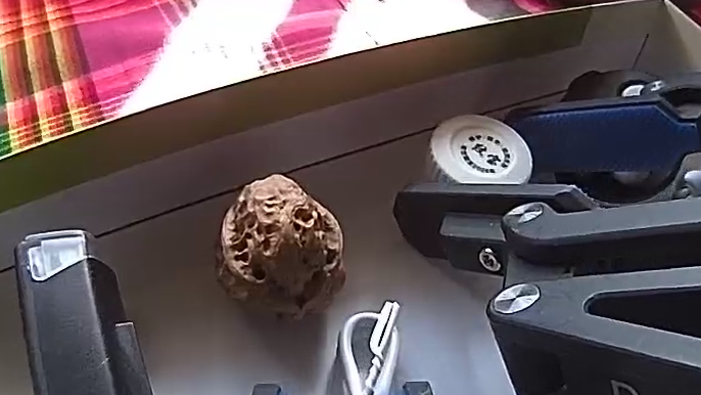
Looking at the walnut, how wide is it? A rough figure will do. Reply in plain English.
The physical width of the walnut comes out to 26 mm.
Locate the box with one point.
(176, 121)
